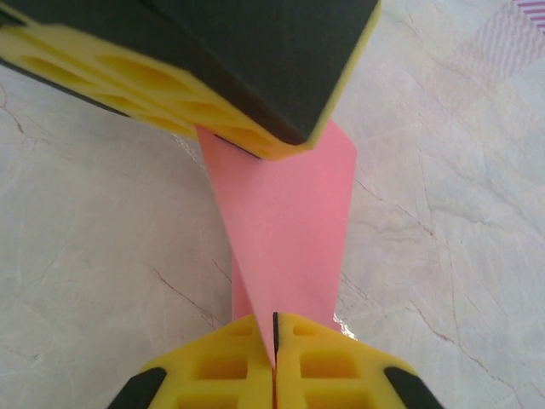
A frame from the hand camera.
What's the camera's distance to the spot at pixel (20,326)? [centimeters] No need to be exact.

10 centimeters or so.

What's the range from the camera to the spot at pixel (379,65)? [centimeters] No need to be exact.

23 centimeters or so.

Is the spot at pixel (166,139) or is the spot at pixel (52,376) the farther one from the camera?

Probably the spot at pixel (166,139).

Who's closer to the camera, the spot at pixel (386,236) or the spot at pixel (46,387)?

Should be the spot at pixel (46,387).

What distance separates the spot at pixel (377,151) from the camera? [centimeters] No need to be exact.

I'd say 19 centimeters.

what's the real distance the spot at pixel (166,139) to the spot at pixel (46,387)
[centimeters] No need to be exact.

About 9 centimeters.

